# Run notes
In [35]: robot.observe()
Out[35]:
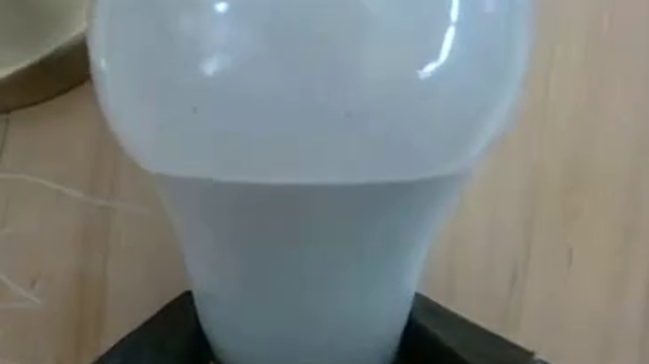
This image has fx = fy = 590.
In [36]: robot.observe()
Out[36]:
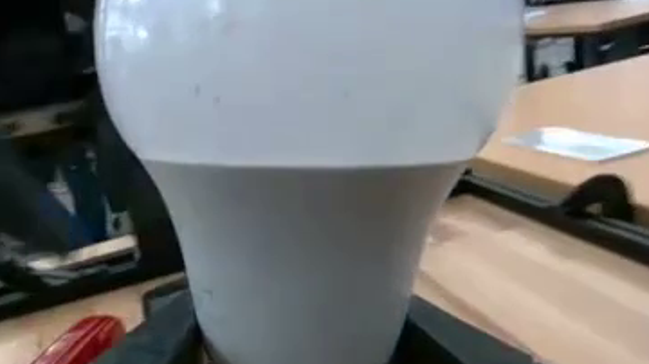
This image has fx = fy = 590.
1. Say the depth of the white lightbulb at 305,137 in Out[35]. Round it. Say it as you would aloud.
Six centimetres
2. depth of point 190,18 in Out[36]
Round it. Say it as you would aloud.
Six centimetres
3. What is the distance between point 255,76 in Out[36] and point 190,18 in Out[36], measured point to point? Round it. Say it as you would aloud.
One centimetre
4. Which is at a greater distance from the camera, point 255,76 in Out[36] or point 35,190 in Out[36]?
Point 35,190 in Out[36]
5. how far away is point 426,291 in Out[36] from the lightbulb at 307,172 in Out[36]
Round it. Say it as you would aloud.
Forty-six centimetres
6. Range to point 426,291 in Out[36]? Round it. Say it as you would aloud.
Fifty-one centimetres
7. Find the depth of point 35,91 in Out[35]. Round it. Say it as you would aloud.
Ten centimetres
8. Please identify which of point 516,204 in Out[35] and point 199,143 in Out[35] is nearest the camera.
Point 199,143 in Out[35]
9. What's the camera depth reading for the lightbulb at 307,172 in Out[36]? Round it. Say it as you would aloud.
Seven centimetres
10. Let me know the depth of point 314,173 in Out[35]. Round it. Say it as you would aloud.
Seven centimetres
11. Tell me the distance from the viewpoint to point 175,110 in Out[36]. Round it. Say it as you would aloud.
Seven centimetres
